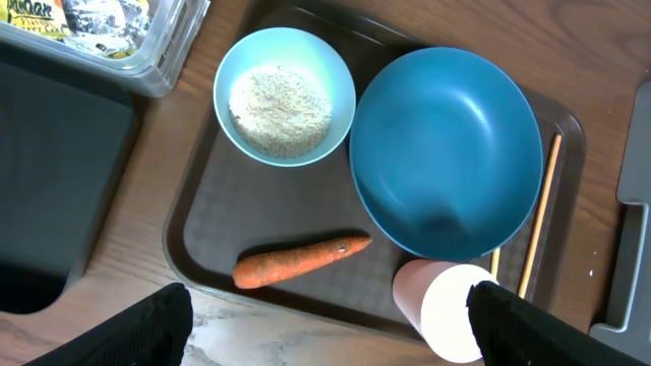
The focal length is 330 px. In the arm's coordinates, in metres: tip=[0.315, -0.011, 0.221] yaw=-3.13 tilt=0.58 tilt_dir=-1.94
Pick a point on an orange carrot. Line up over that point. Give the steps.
Orange carrot: at (268, 268)
Going straight down, the gripper lands at: (271, 236)
Offset right in the picture ≈ -0.004 m
Offset up in the picture ≈ -0.026 m
Picture right, in the arm's axes = (cos(yaw), sin(yaw)) = (cos(-3.13), sin(-3.13)) = (-1.000, -0.012)
Picture up, in the arm's axes = (-sin(yaw), cos(yaw)) = (0.012, -1.000)
Move = offset right · picture right + offset up · picture up = -0.004 · (-1.000, -0.012) + (-0.026) · (0.012, -1.000) = (0.004, 0.026) m
New position = tip + move = (0.315, -0.011) + (0.004, 0.026) = (0.319, 0.015) m
Distance to move = √(0.004² + 0.026²) = 0.026 m
Lined up before the move (within 0.02 m)? 0.026 ≥ 0.02, so no
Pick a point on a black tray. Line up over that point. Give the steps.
Black tray: at (242, 214)
Going straight down, the gripper lands at: (271, 236)
Offset right in the picture ≈ -0.027 m
Offset up in the picture ≈ 0.020 m
Picture right, in the arm's axes = (cos(yaw), sin(yaw)) = (cos(-3.13), sin(-3.13)) = (-1.000, -0.012)
Picture up, in the arm's axes = (-sin(yaw), cos(yaw)) = (0.012, -1.000)
Move = offset right · picture right + offset up · picture up = -0.027 · (-1.000, -0.012) + 0.020 · (0.012, -1.000) = (0.027, -0.020) m
New position = tip + move = (0.315, -0.011) + (0.027, -0.020) = (0.342, -0.031) m
Distance to move = √(0.027² + (-0.020)²) = 0.034 m
Lined up before the move (within 0.02 m)? 0.034 ≥ 0.02, so no
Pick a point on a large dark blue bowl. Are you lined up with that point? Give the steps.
Large dark blue bowl: at (446, 146)
Going straight down, the gripper lands at: (271, 236)
Offset right in the picture ≈ 0.184 m
Offset up in the picture ≈ 0.094 m
Picture right, in the arm's axes = (cos(yaw), sin(yaw)) = (cos(-3.13), sin(-3.13)) = (-1.000, -0.012)
Picture up, in the arm's axes = (-sin(yaw), cos(yaw)) = (0.012, -1.000)
Move = offset right · picture right + offset up · picture up = 0.184 · (-1.000, -0.012) + 0.094 · (0.012, -1.000) = (-0.183, -0.096) m
New position = tip + move = (0.315, -0.011) + (-0.183, -0.096) = (0.132, -0.107) m
Distance to move = √((-0.183)² + (-0.096)²) = 0.207 m
Lined up (within 0.02 m)? 0.207 ≥ 0.02, so no
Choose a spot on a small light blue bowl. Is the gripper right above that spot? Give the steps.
Small light blue bowl: at (277, 46)
Going straight down, the gripper lands at: (271, 236)
Offset right in the picture ≈ -0.001 m
Offset up in the picture ≈ 0.171 m
Picture right, in the arm's axes = (cos(yaw), sin(yaw)) = (cos(-3.13), sin(-3.13)) = (-1.000, -0.012)
Picture up, in the arm's axes = (-sin(yaw), cos(yaw)) = (0.012, -1.000)
Move = offset right · picture right + offset up · picture up = -0.001 · (-1.000, -0.012) + 0.171 · (0.012, -1.000) = (0.003, -0.171) m
New position = tip + move = (0.315, -0.011) + (0.003, -0.171) = (0.318, -0.182) m
Distance to move = √(0.003² + (-0.171)²) = 0.171 m
Lined up (within 0.02 m)? 0.171 ≥ 0.02, so no
